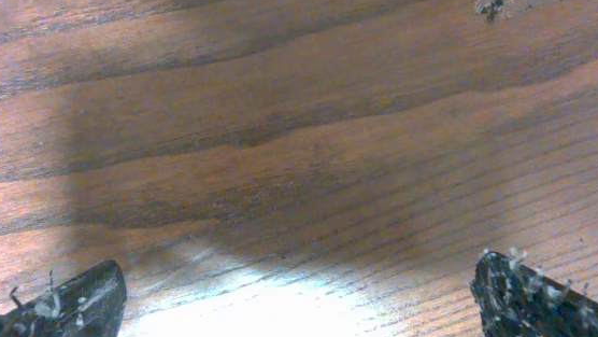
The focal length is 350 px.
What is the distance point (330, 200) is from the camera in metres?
0.11

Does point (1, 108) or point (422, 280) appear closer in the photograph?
point (1, 108)

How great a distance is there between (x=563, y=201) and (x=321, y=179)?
8.5 cm

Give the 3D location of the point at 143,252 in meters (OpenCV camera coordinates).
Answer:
(-0.047, 0.026, 0.105)

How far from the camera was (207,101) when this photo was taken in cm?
10.3

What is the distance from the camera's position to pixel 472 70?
0.371 feet

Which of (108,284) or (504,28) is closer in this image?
(108,284)

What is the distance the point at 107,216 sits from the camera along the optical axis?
10.3 cm

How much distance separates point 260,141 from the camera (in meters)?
0.11

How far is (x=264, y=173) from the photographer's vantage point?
10.7 centimetres

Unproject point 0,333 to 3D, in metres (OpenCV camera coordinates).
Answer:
(-0.053, 0.029, 0.060)

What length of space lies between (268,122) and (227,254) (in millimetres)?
43

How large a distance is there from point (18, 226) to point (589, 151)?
0.606 ft

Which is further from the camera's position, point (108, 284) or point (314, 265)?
point (314, 265)

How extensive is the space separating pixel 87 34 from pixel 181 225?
6.1 centimetres

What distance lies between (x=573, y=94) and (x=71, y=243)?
168 mm

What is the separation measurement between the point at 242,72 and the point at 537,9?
9.7 centimetres

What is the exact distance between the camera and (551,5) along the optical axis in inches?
4.51

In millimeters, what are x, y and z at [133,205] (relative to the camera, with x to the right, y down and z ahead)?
(-50, 11, 103)

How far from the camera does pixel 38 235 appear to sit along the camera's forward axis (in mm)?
100

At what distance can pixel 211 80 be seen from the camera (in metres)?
0.10
